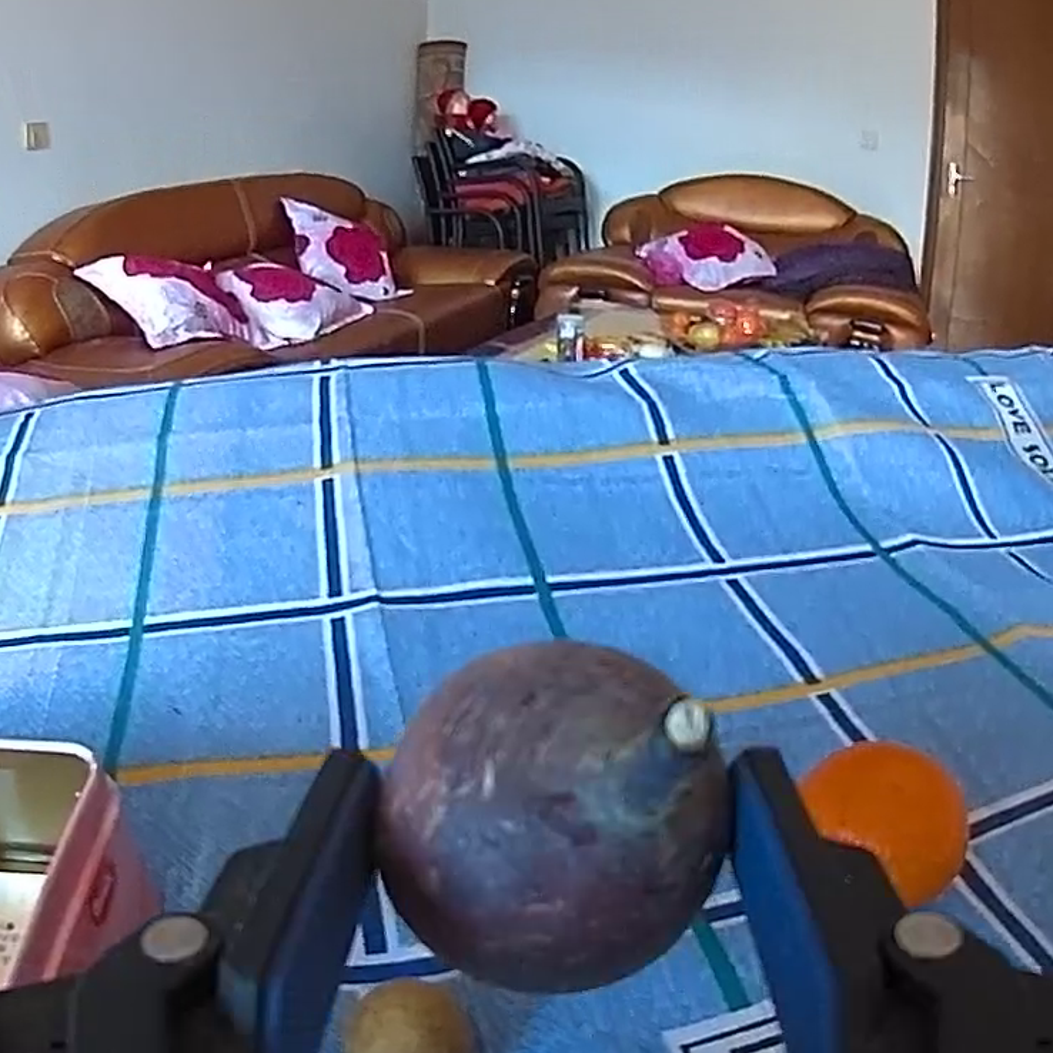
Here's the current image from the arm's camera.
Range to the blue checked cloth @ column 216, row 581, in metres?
0.321 metres, roughly.
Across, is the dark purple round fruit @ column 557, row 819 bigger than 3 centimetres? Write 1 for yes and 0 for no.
1
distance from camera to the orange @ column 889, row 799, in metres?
0.195 metres or so.
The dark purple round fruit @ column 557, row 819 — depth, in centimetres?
The dark purple round fruit @ column 557, row 819 sits about 9.6 centimetres away.
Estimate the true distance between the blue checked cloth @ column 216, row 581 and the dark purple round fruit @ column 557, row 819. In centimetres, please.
Approximately 26.1 centimetres.
